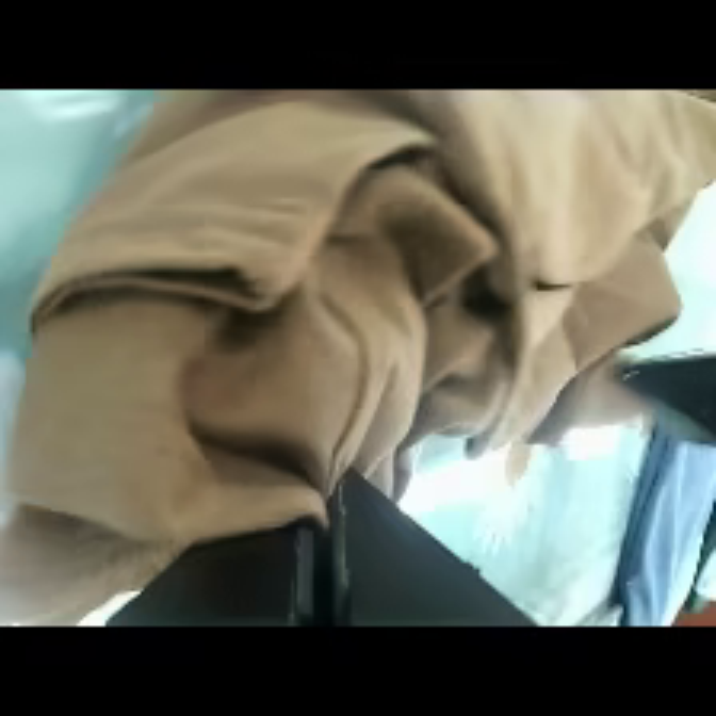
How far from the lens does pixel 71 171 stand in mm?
172

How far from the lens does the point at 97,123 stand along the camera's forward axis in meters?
0.174

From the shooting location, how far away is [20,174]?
0.163 meters

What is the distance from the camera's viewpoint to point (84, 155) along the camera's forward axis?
0.173 m

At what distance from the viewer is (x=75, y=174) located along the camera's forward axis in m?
0.172

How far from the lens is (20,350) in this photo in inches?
6.81

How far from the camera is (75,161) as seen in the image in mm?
172
